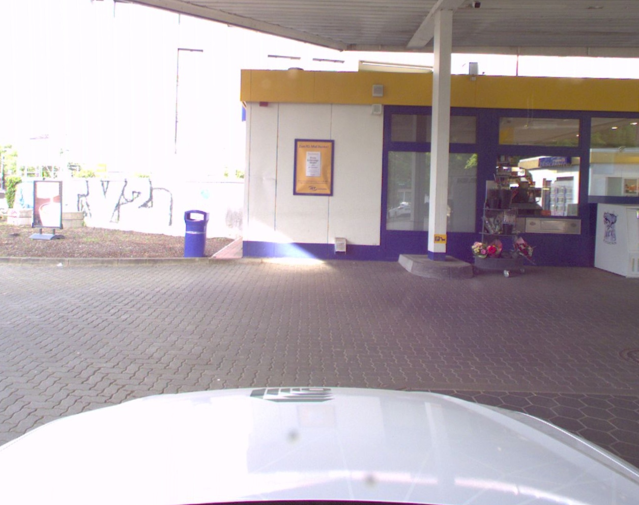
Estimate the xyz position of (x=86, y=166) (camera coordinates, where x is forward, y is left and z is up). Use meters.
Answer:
(36.87, 18.21, 6.58)

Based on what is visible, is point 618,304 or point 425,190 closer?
point 618,304

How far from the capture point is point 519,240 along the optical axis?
8641 mm

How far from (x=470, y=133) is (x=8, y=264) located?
368 inches

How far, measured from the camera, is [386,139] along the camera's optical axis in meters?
9.29

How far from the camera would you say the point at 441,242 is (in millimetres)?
8572

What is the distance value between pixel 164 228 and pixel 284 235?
7.64m

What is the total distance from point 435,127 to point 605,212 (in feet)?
11.7

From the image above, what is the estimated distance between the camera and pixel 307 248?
943 cm

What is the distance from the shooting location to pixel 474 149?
937cm

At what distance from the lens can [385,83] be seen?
357 inches

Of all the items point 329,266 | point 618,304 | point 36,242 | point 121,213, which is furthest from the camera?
point 121,213

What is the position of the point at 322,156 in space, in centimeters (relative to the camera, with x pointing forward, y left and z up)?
(924, -5, 181)

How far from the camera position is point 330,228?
9423 mm

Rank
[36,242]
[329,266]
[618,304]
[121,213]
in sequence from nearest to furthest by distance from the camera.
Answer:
[618,304], [329,266], [36,242], [121,213]

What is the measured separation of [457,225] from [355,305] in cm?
398

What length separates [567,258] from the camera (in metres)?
9.66

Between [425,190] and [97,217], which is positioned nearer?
[425,190]

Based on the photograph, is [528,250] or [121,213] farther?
[121,213]

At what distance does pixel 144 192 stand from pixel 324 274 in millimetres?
10154

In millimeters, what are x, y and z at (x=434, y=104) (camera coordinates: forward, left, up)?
(8505, -1972, 2541)

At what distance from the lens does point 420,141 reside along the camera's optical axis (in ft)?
30.9

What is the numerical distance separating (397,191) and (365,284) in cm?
264
